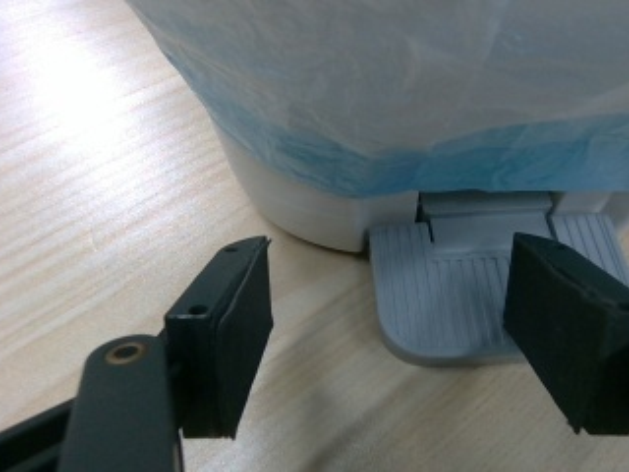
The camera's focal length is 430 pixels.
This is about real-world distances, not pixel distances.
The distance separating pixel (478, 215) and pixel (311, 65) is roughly 74 mm.
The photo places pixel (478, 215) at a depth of 120 mm.
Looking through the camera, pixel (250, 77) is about 76 mm away.
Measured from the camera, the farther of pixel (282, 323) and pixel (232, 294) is pixel (282, 323).
